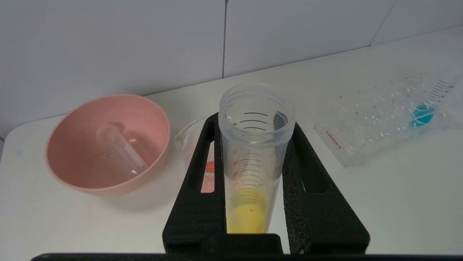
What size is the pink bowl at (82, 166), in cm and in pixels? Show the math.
True size ≈ 14.8 cm
Edge pixels: (50, 134), (167, 153)
Size in pixels = √((167 − 50)² + (153 − 134)²) = 119 px
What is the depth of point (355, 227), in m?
0.065
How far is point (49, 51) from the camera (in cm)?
31.6
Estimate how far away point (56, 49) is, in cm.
31.9
